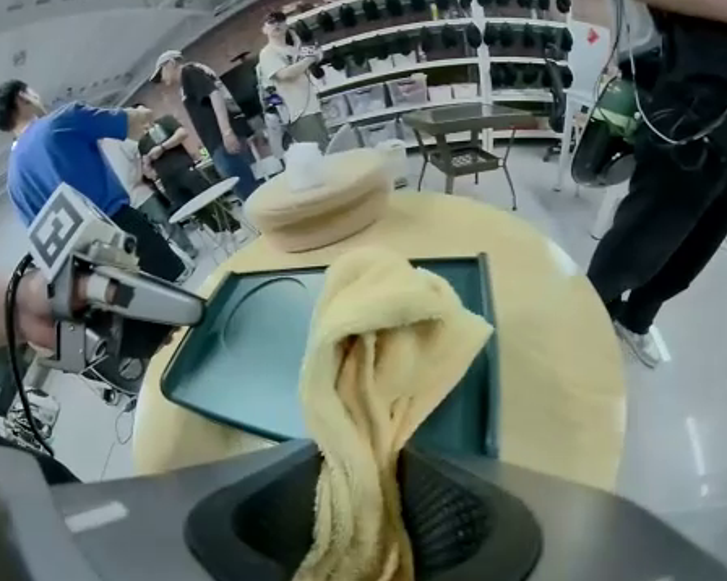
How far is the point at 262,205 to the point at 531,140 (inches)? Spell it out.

one hundred forty-seven inches

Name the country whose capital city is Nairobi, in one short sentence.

Nairobi is the capital of Kenya.

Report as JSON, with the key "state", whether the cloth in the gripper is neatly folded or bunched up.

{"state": "bunched up"}

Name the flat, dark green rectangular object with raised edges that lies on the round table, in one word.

Tray

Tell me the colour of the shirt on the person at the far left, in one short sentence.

The shirt is blue.

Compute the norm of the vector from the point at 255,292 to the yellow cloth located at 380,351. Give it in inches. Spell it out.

seven inches

